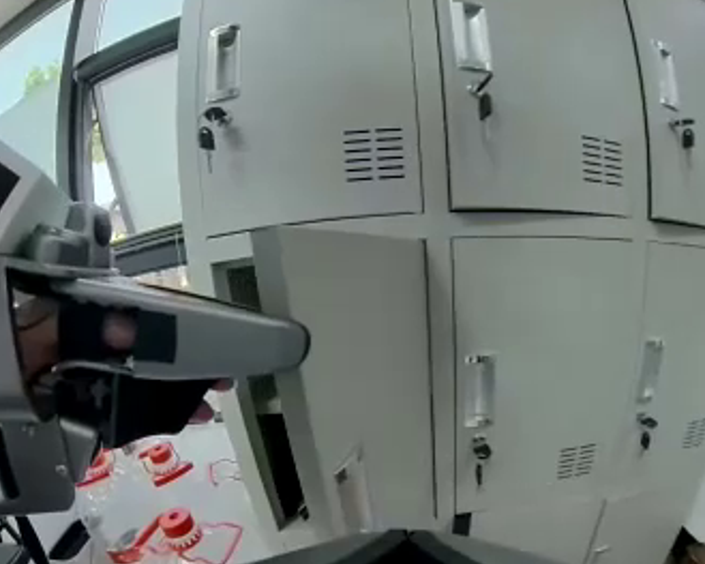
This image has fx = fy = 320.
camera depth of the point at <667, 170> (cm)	33
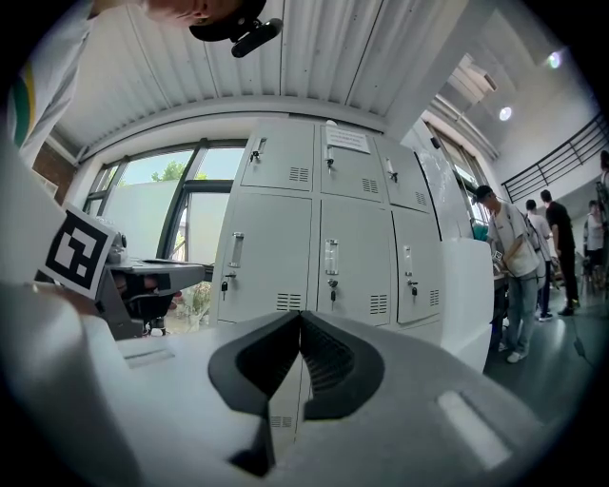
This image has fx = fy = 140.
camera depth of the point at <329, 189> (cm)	49
